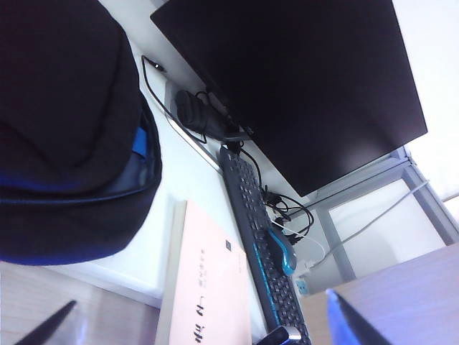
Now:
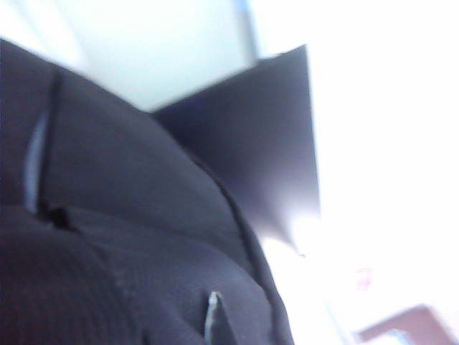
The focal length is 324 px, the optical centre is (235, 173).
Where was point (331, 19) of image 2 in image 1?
out of view
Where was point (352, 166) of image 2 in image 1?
out of view
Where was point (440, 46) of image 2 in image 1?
out of view
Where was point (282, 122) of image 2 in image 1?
out of view
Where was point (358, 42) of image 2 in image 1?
out of view
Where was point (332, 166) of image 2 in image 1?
[442, 63]
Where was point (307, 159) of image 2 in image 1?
[393, 36]
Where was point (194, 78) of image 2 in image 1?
out of view
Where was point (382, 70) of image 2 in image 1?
out of view
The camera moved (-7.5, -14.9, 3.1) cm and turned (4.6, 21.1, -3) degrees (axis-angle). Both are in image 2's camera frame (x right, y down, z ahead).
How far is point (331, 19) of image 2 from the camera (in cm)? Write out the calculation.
Match in image 1: out of view, so can't triangulate
Depth by eye ≈ 58.0 cm
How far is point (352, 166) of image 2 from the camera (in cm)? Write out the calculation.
Match in image 1: out of view, so can't triangulate
Depth by eye ≈ 88.2 cm
